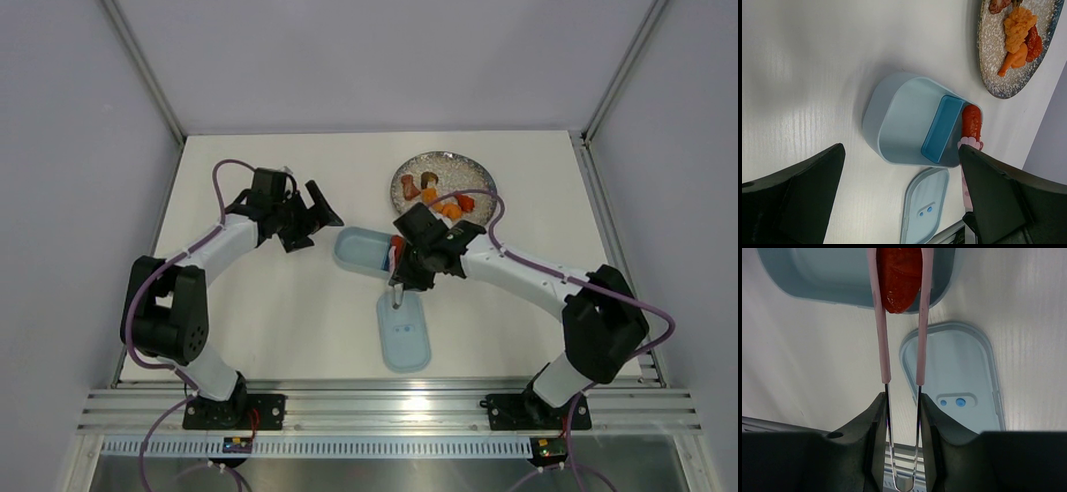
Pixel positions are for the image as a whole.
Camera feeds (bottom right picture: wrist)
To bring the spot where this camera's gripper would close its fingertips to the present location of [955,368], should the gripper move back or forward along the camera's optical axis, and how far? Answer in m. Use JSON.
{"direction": "forward", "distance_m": 0.065}

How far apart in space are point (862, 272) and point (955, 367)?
5.35 inches

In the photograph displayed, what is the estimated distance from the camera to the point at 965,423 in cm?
24.8

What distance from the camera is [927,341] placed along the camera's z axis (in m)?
0.208

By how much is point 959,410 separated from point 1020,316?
0.124 meters

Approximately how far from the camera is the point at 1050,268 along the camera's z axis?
0.477 ft

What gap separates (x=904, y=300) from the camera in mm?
120

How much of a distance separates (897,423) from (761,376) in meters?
0.295

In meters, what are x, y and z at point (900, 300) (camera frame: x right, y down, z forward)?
(-0.004, -0.043, 0.119)

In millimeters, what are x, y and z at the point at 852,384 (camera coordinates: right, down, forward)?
(-81, 19, 299)

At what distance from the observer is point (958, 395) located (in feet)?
0.756

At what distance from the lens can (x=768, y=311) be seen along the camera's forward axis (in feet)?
0.934

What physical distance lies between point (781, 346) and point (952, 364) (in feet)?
0.889

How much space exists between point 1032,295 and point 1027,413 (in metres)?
0.124

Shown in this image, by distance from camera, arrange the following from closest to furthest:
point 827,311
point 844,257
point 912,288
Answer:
point 912,288
point 844,257
point 827,311

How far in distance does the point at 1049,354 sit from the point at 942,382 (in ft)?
0.347

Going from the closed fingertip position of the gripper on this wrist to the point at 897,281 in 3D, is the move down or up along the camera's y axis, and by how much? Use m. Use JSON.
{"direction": "up", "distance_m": 0.072}

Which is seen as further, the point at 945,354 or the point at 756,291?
the point at 756,291

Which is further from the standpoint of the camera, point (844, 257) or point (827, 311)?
point (827, 311)

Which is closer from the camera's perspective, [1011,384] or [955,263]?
[955,263]

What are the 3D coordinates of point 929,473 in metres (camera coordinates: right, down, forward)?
(0.010, 0.044, 0.085)

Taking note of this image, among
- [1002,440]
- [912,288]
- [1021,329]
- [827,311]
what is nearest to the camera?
[1002,440]

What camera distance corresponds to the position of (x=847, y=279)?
20.7 cm

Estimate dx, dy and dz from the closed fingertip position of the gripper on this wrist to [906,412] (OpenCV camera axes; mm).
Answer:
(1, 38, 137)

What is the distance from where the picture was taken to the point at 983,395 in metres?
0.218

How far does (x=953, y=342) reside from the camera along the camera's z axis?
0.198 m

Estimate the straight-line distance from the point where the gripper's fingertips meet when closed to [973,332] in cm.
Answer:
9.3
